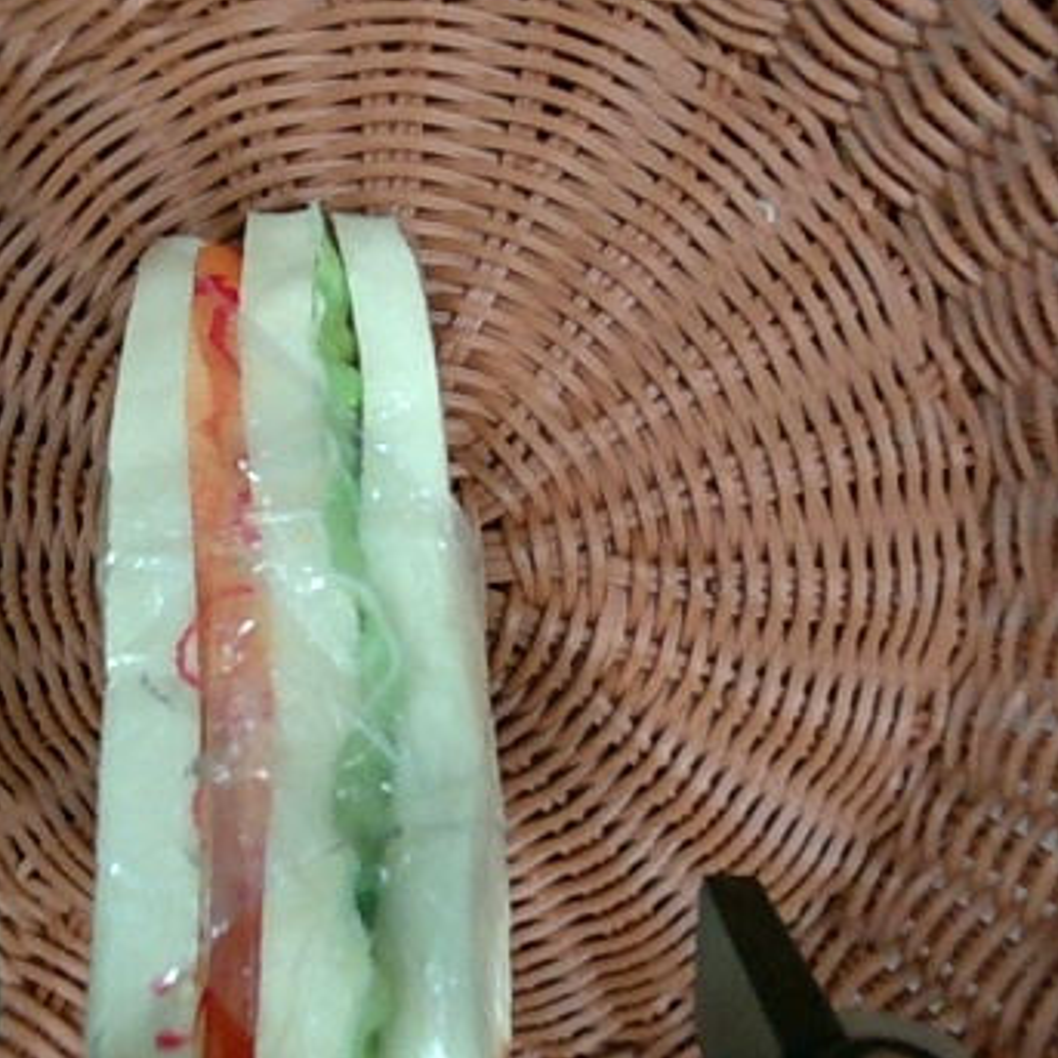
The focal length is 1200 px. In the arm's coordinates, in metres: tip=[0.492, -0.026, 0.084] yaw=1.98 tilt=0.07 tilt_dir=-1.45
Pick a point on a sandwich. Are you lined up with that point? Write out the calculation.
Sandwich: pixel (297, 677)
Spot straight below the gripper: (354, 892)
Offset right in the image ≈ -0.005 m
Offset up in the image ≈ 0.033 m
Image right, in the arm's axes = (cos(yaw), sin(yaw)) = (cos(1.98), sin(1.98)) = (-0.398, 0.917)
Image up, in the arm's axes = (-sin(yaw), cos(yaw)) = (-0.917, -0.398)
Move = offset right * image right + offset up * image up = -0.005 * (-0.398, 0.917) + 0.033 * (-0.917, -0.398) = (-0.028, -0.018) m
New position = tip + move = (0.492, -0.026) + (-0.028, -0.018) = (0.464, -0.044) m
Length of the move = sqrt((-0.028)^2 + (-0.018)^2) = 0.033 m
Lined up (within 0.02 m)? 0.033 >= 0.02, so no
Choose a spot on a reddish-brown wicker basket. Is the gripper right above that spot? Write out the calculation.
Reddish-brown wicker basket: pixel (929, 371)
Spot straight below the gripper: (354, 892)
Offset right in the image ≈ 0.096 m
Offset up in the image ≈ 0.068 m
Image right, in the arm's axes = (cos(yaw), sin(yaw)) = (cos(1.98), sin(1.98)) = (-0.398, 0.917)
Image up, in the arm's axes = (-sin(yaw), cos(yaw)) = (-0.917, -0.398)
Move = offset right * image right + offset up * image up = 0.096 * (-0.398, 0.917) + 0.068 * (-0.917, -0.398) = (-0.101, 0.061) m
New position = tip + move = (0.492, -0.026) + (-0.101, 0.061) = (0.391, 0.035) m
Length of the move = sqrt((-0.101)^2 + 0.061^2) = 0.118 m
Lined up (within 0.02 m)? 0.118 >= 0.02, so no
